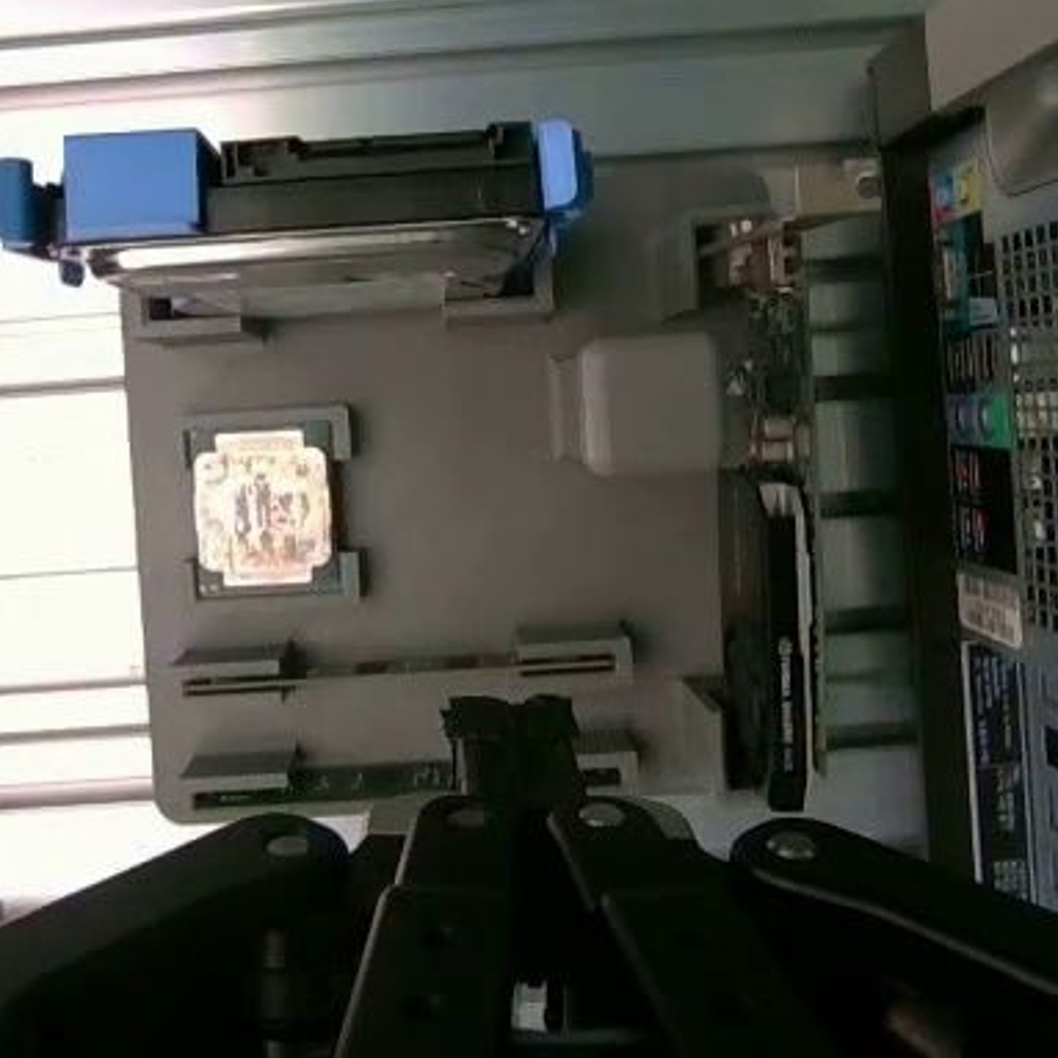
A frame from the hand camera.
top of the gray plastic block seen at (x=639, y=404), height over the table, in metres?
0.144
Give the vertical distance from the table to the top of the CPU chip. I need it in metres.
0.023
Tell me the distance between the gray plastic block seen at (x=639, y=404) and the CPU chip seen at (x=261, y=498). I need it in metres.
0.160
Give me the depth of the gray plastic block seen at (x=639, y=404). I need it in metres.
0.223
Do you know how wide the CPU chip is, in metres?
0.043
